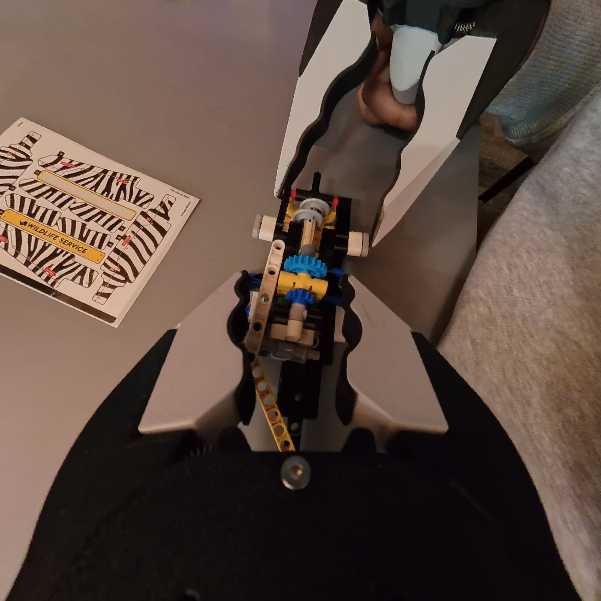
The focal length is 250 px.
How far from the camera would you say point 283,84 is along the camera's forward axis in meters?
0.23

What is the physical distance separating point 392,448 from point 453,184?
0.23m

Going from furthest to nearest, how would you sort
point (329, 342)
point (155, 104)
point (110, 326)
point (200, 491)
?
point (155, 104) > point (110, 326) > point (329, 342) > point (200, 491)

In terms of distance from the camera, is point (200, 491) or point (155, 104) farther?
point (155, 104)

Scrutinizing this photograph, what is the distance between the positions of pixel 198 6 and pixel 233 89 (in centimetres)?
10.4

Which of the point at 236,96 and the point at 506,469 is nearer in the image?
the point at 506,469

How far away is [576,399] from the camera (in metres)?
0.13

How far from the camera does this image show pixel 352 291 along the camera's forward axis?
11.8 centimetres

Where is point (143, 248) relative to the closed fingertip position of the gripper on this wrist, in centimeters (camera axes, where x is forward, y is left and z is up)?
(2.2, 10.9, 2.2)

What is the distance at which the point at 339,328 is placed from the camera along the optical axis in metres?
0.16

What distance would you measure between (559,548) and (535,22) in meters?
0.23

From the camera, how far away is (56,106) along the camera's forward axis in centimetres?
19.4

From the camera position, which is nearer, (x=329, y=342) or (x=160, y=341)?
(x=160, y=341)

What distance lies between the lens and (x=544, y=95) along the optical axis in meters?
0.19

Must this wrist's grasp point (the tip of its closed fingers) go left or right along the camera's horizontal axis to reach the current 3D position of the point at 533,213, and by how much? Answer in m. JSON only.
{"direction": "right", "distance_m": 0.162}

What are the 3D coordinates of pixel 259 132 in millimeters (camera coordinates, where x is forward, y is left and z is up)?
(209, 34, 139)

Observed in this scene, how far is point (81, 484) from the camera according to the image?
0.05 metres

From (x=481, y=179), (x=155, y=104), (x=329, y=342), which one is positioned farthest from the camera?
(x=481, y=179)

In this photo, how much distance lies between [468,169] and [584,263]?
0.12 metres

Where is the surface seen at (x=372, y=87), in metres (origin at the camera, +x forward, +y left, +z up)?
(0.182, -0.052, 0.153)

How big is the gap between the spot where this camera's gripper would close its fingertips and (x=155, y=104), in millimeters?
194

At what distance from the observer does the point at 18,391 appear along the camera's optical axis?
14.6 centimetres

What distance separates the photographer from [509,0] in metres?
0.11

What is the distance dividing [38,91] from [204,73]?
0.13 m

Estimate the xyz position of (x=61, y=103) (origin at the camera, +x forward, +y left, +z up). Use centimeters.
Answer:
(19.5, 18.4, 15.2)

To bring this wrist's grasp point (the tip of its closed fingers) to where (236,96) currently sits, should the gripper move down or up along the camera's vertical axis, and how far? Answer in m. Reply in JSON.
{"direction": "up", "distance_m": 0.160}

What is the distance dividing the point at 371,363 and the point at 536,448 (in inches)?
4.81
